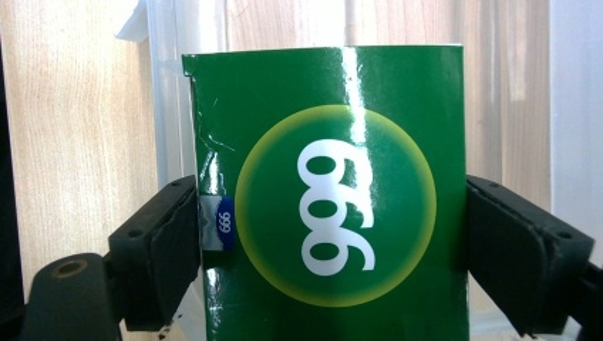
dist the green carton at pixel column 334, row 206 to pixel column 535, row 323? -> about 5.0 cm
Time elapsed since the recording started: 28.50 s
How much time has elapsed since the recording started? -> 28.50 s
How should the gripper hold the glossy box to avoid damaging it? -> Grip it gently by its opposite sides so that it isn't crushed.
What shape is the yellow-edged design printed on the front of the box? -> A circle
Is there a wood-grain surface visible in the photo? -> Yes, a light wood-grain surface is visible.
